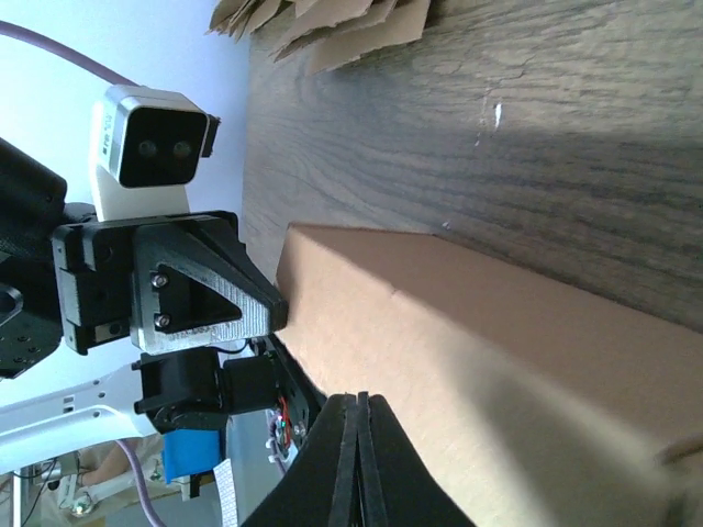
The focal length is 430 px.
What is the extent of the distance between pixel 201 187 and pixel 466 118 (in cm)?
56.0

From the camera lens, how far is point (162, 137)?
0.204 meters

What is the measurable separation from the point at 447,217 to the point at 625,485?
7.30 inches

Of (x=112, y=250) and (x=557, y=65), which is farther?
(x=112, y=250)

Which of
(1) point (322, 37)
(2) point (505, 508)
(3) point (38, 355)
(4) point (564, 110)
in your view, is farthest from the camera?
(3) point (38, 355)

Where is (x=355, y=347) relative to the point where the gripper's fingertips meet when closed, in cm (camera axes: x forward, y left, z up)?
(4.6, 0.0, 0.7)

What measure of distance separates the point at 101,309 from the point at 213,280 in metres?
0.068

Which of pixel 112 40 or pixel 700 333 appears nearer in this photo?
pixel 700 333

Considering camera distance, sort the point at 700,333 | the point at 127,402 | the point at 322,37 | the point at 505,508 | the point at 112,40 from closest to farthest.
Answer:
the point at 505,508 → the point at 700,333 → the point at 322,37 → the point at 127,402 → the point at 112,40

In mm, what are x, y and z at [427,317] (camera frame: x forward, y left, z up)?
(111, -20, -14)

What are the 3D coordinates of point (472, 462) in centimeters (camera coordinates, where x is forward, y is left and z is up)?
(9.5, -2.8, -4.4)

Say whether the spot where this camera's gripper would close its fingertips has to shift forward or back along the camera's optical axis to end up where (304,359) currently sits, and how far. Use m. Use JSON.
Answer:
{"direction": "forward", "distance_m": 0.080}

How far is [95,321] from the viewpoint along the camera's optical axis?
0.211 m

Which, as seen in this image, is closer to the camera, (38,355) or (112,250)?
(112,250)

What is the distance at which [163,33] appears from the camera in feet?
1.989

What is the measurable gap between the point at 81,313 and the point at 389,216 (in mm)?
190

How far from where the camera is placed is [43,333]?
0.932ft

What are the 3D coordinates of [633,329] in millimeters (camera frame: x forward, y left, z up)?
(126, -84, -20)

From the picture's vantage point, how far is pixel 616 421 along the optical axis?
0.233 feet

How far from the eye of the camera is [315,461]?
0.064m

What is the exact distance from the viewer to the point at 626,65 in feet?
0.500

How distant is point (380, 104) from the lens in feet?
0.988

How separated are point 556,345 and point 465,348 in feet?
0.073

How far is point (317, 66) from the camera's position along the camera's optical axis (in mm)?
349

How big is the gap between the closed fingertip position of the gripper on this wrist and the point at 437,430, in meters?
0.024

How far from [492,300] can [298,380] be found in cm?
34.8

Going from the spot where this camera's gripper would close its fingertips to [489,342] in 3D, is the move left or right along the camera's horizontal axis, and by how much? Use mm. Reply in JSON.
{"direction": "right", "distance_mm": 30}
